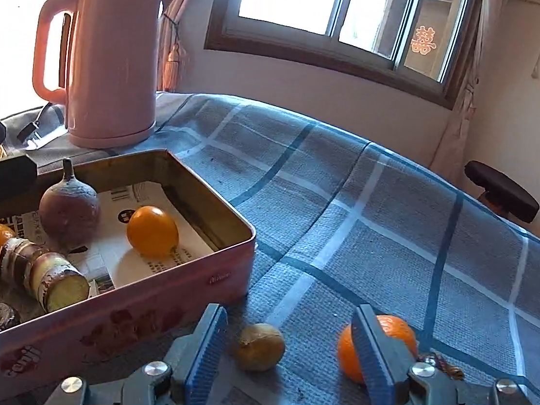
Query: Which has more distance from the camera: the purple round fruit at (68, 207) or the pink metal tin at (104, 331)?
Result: The purple round fruit
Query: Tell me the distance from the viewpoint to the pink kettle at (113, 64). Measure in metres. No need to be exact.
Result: 0.28 m
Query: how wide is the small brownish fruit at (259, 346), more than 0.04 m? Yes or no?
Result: No
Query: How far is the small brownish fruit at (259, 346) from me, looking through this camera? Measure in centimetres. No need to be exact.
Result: 15 cm
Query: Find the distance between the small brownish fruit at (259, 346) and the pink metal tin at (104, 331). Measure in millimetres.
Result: 81 mm
